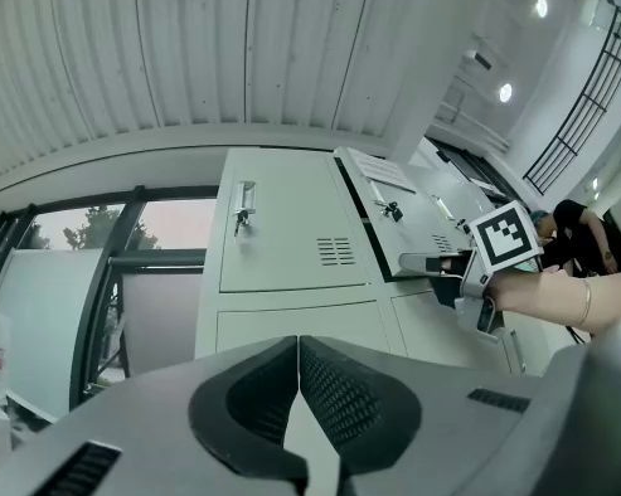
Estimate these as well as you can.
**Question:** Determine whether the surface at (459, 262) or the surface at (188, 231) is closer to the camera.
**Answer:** surface at (459, 262)

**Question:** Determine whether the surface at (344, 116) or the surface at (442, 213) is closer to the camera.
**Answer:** surface at (442, 213)

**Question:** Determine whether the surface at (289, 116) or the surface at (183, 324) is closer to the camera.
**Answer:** surface at (183, 324)

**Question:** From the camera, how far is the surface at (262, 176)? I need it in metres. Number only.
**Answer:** 0.464

